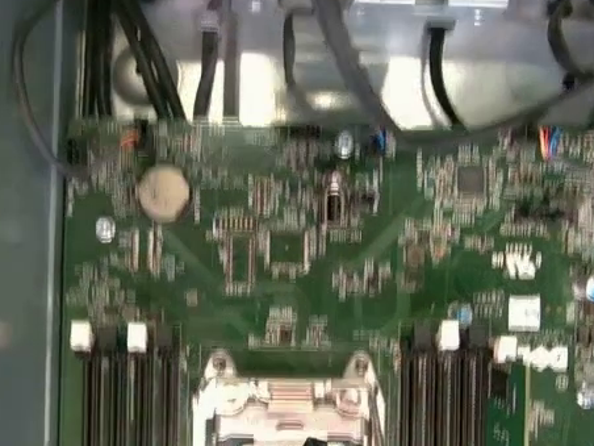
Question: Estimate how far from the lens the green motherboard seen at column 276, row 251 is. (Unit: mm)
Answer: 209 mm

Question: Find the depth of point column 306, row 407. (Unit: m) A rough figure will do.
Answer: 0.20 m

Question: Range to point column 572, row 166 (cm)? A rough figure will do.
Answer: 22 cm

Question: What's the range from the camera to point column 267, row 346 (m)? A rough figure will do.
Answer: 0.21 m

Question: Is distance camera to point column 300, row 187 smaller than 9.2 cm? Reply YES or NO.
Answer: NO

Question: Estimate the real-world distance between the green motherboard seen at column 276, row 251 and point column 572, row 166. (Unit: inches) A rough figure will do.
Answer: 5 in

